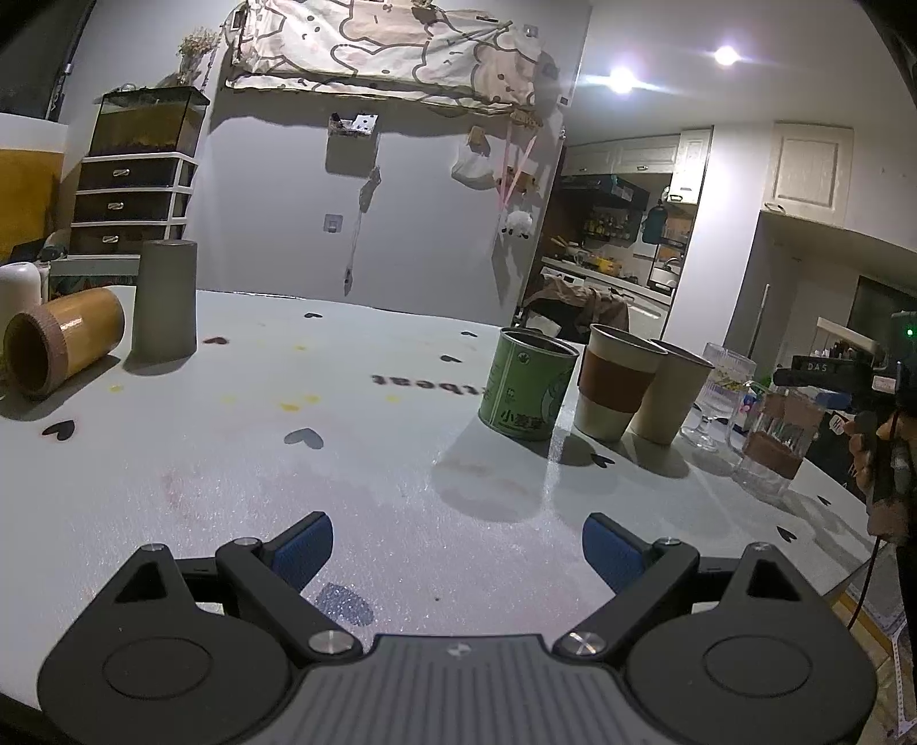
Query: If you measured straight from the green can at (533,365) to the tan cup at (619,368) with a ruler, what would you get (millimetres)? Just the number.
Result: 91
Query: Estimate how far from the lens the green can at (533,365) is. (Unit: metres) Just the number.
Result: 0.339
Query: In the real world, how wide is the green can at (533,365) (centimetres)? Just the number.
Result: 6.6
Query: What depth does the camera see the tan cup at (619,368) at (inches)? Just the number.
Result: 14.5
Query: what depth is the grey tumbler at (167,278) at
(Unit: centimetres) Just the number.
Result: 31.5
